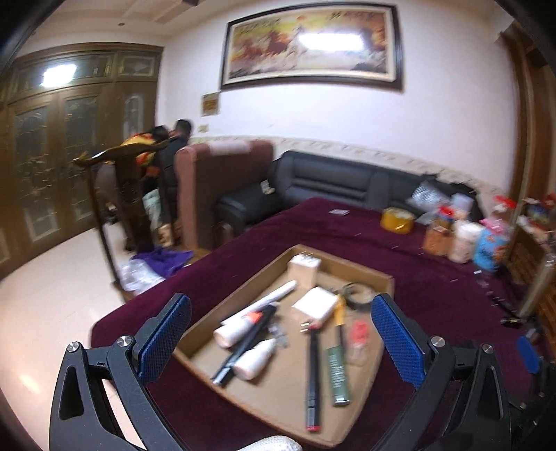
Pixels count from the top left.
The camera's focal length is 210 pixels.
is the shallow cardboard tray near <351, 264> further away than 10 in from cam yep
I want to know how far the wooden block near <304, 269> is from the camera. Estimated at 350 mm.
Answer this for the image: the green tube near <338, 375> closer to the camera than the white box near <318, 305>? yep
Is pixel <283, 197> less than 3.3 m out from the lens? yep
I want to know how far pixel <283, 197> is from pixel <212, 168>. Roughly 619 mm.
